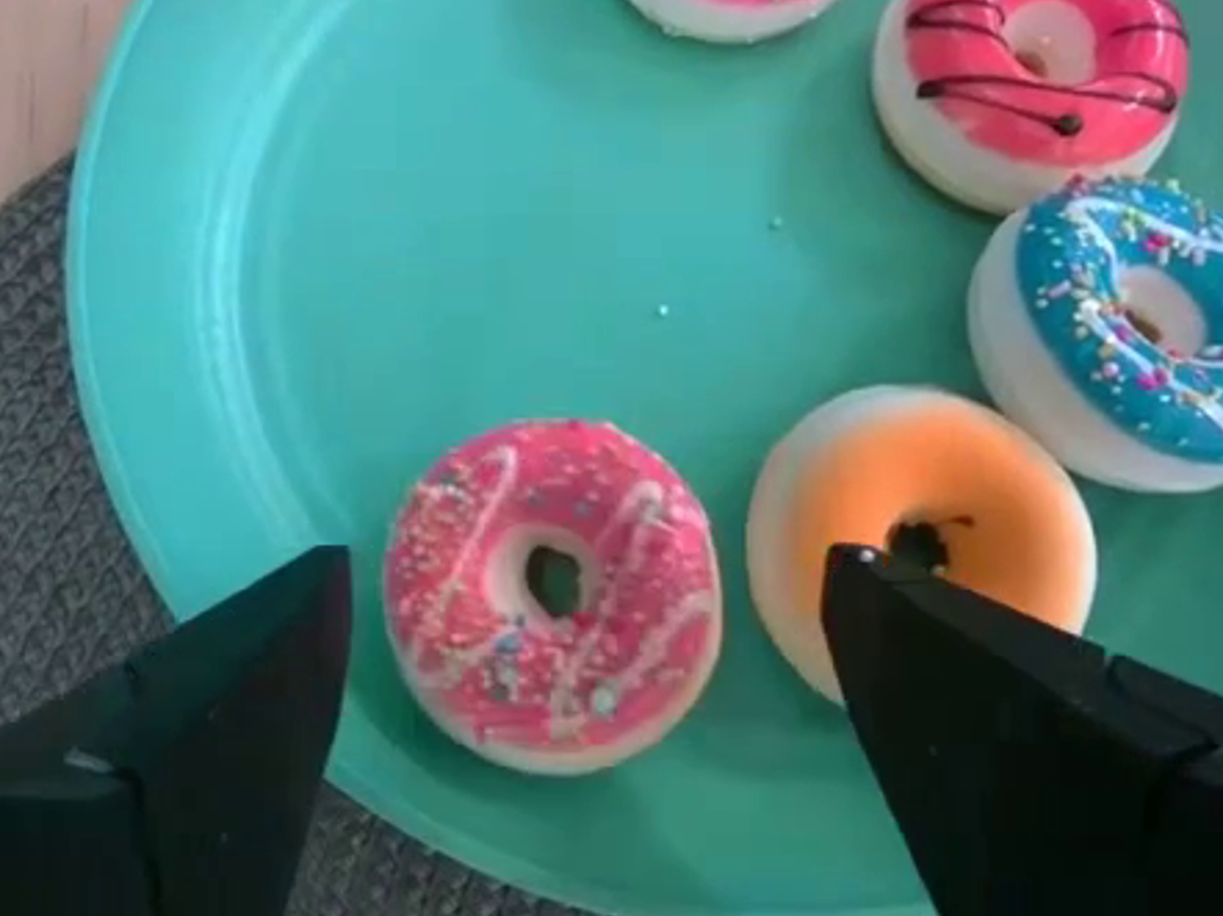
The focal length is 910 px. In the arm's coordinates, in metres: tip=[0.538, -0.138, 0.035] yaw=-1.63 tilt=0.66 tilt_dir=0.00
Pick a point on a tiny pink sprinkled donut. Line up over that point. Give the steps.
Tiny pink sprinkled donut: pixel (554, 590)
Where the gripper would land: (605, 605)
Gap right in the image ≈ -0.006 m
Gap up in the image ≈ 0.003 m
Image right, in the arm's axes = (cos(yaw), sin(yaw)) = (cos(-1.63), sin(-1.63)) = (-0.059, -0.998)
Image up, in the arm's axes = (-sin(yaw), cos(yaw)) = (0.998, -0.059)
Move = gap right × image right + gap up × image up = -0.006 × (-0.059, -0.998) + 0.003 × (0.998, -0.059) = (0.003, 0.006) m
Goal = tip + move = (0.538, -0.138) + (0.003, 0.006) = (0.541, -0.132) m
Length of the move = √(0.003² + 0.006²) = 0.007 m
Lined up before the move (within 0.02 m)? 0.007 < 0.02, so yes
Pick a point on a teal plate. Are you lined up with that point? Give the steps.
Teal plate: pixel (283, 280)
Where the gripper would land: (605, 605)
Gap right in the image ≈ -0.051 m
Gap up in the image ≈ 0.056 m
Image right, in the arm's axes = (cos(yaw), sin(yaw)) = (cos(-1.63), sin(-1.63)) = (-0.059, -0.998)
Image up, in the arm's axes = (-sin(yaw), cos(yaw)) = (0.998, -0.059)
Move = gap right × image right + gap up × image up = -0.051 × (-0.059, -0.998) + 0.056 × (0.998, -0.059) = (0.059, 0.048) m
Goal = tip + move = (0.538, -0.138) + (0.059, 0.048) = (0.597, -0.090) m
Length of the move = √(0.059² + 0.048²) = 0.076 m
Lined up (within 0.02 m)? 0.076 ≥ 0.02, so no
